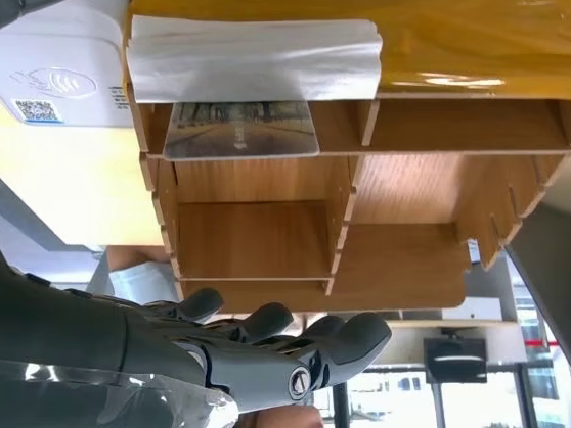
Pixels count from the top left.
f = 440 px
How wide is the white strip from the gripper's point of view in centimetres? Number only.
3.0
How far is the picture-printed card from me, looking through this camera in centimetres? Number only.
16.2
the depth at the box in centimetres? Number only.
27.8
Along whichever side is longest, how long is the white strip in centimetres? Number only.
9.3
Estimate the distance between the camera and the pale card reader. I need it in centimetres. Number only.
21.7
